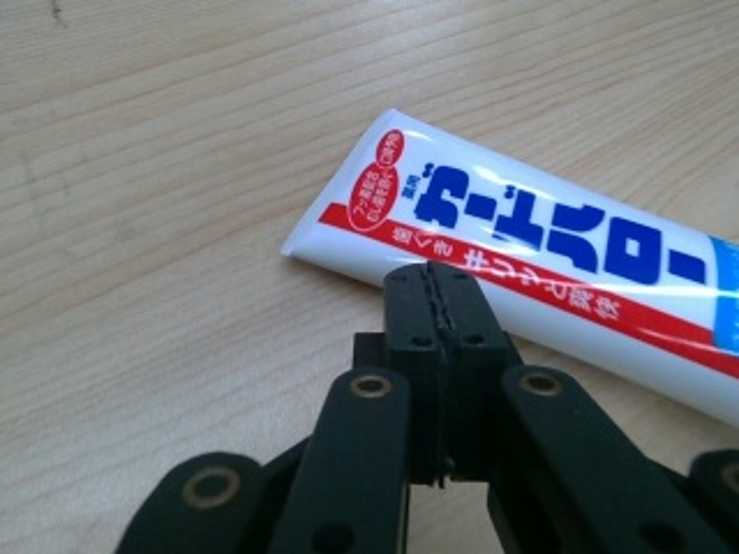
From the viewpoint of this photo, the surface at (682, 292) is 0.12 meters away.
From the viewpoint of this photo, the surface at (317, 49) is 0.18 meters away.
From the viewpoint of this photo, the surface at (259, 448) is 0.12 meters away.
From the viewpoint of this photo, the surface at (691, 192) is 0.16 meters away.
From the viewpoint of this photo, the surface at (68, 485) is 0.11 meters away.
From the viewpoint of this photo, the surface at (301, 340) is 0.13 meters away.
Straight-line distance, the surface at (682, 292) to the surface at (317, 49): 0.14 meters.
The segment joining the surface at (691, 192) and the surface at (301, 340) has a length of 0.13 meters.
